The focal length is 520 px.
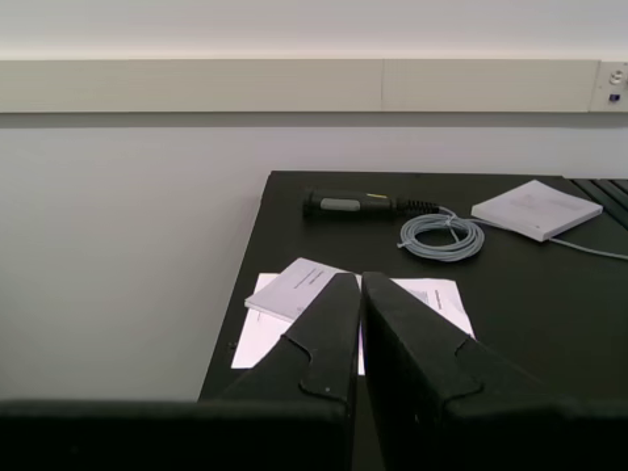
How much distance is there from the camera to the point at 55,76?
0.92m

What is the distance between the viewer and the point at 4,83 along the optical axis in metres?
0.92

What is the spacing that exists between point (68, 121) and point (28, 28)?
0.18 meters

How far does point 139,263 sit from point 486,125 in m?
0.78

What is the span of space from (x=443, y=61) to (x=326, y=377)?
97.5cm

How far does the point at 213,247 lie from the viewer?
43.73 inches

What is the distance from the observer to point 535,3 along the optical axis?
0.91 m

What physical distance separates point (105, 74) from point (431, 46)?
60.2 centimetres

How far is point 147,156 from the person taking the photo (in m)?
1.02

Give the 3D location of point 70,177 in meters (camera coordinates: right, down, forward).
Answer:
(-0.500, -0.118, 1.034)

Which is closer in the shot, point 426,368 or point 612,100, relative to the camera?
point 426,368

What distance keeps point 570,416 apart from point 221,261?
1111 mm

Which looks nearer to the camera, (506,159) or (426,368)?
(426,368)

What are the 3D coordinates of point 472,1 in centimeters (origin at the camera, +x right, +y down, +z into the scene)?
(28.2, -41.7, 90.1)

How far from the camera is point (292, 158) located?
1.03 metres

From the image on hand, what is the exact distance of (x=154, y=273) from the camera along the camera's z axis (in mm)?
1131

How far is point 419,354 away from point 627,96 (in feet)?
3.69

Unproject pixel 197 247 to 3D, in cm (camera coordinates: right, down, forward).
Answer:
(-25.1, 2.5, 110.9)

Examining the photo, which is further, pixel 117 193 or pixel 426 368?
pixel 117 193

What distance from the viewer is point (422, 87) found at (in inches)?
37.95

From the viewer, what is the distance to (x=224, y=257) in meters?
1.12
